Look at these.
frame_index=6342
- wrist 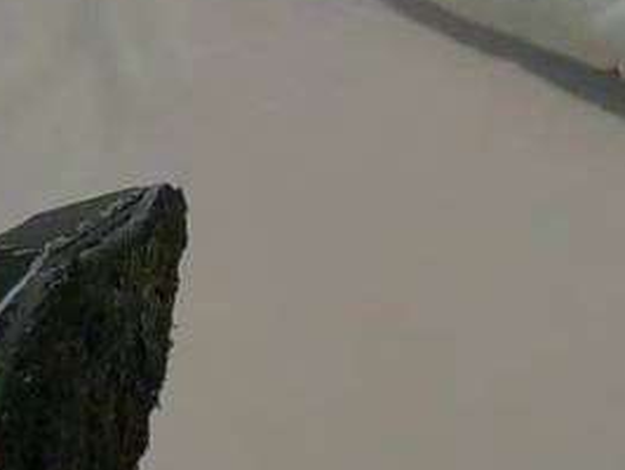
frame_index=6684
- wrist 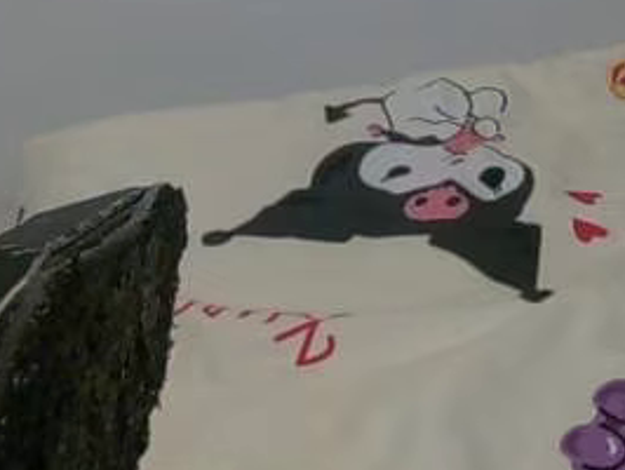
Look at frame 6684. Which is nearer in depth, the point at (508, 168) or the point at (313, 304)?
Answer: The point at (313, 304) is closer to the camera.
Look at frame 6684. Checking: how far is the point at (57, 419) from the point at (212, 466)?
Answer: About 35.9 centimetres apart.
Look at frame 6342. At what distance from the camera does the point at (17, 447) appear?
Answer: The point at (17, 447) sits about 6.9 centimetres away.
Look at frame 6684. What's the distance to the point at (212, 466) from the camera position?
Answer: About 42.5 centimetres from the camera.
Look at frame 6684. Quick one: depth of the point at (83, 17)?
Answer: That's 82.2 centimetres.
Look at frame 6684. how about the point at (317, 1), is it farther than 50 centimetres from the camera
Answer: yes
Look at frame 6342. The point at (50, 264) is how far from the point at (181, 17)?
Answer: Around 53.4 centimetres, point to point.
